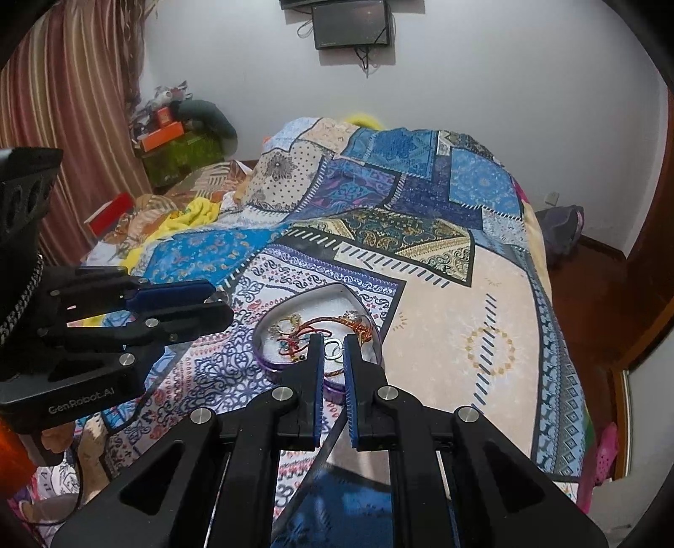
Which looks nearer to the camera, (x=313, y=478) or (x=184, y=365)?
(x=313, y=478)

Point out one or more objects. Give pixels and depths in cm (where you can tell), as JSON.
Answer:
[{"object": "screen", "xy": [351, 23]}, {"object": "purple heart-shaped tin", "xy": [263, 358], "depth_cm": 17.8}, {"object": "small silver ring", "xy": [334, 348]}]

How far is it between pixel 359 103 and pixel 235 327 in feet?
4.63

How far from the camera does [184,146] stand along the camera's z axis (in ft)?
4.30

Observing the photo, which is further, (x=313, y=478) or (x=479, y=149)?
(x=479, y=149)

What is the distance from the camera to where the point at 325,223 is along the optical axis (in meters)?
0.33

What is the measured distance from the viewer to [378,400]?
7.5 centimetres

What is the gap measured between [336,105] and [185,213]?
3.600 feet

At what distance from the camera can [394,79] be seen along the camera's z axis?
103.0 cm

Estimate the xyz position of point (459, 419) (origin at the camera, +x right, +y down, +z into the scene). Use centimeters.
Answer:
(3.9, 4.2, 6.2)

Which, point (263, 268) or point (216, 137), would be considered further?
point (216, 137)

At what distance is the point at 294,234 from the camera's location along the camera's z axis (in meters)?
0.31

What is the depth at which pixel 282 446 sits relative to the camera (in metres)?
0.07

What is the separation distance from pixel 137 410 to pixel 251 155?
5.974 feet

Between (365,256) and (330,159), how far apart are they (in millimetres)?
439

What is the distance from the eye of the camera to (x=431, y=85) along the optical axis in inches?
38.60

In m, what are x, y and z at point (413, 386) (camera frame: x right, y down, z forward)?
(0.069, 0.087, 0.191)

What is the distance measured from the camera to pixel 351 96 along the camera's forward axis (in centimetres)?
117.9
